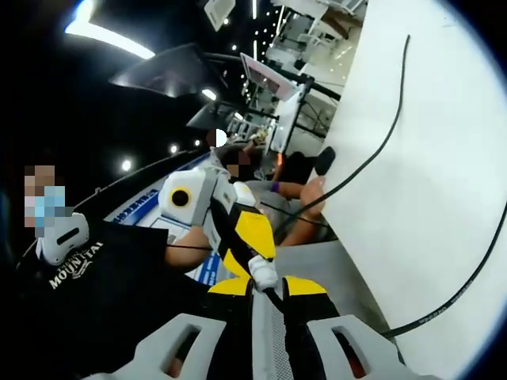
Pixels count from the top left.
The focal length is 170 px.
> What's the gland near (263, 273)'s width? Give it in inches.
roughly 0.7 inches
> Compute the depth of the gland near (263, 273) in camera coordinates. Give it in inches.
Looks like 4.4 inches.
